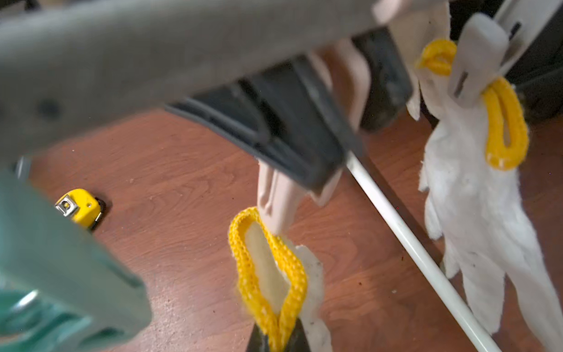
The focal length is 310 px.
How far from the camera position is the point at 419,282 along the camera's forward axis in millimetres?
279

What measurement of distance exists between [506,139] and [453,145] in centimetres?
2.3

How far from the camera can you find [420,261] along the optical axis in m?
0.279

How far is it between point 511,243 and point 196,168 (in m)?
0.333

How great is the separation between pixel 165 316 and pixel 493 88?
0.326 m

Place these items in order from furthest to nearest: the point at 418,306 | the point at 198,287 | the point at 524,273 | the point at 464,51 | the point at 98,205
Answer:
the point at 98,205 → the point at 198,287 → the point at 418,306 → the point at 524,273 → the point at 464,51

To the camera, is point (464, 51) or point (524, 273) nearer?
point (464, 51)

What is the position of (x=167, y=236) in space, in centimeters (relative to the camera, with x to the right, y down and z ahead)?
(-13.2, 6.4, 35.9)

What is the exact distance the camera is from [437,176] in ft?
0.522

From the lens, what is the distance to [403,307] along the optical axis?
10.77 inches

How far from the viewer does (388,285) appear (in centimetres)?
28.4

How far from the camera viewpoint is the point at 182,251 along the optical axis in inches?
13.64

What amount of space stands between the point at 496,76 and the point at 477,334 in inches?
8.09

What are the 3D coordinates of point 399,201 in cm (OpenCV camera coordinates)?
(12.0, 2.4, 31.7)

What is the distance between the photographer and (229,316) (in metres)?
0.302

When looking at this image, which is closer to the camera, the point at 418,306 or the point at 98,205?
the point at 418,306

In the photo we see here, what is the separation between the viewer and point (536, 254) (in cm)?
13.3

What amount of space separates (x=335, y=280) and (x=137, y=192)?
10.51 inches

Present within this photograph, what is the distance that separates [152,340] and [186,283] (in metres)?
0.057

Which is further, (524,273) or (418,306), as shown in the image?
(418,306)

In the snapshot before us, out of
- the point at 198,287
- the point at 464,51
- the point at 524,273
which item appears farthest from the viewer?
the point at 198,287

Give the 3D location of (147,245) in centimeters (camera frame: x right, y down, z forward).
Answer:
(-15.4, 7.4, 35.9)

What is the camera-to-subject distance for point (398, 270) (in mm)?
287
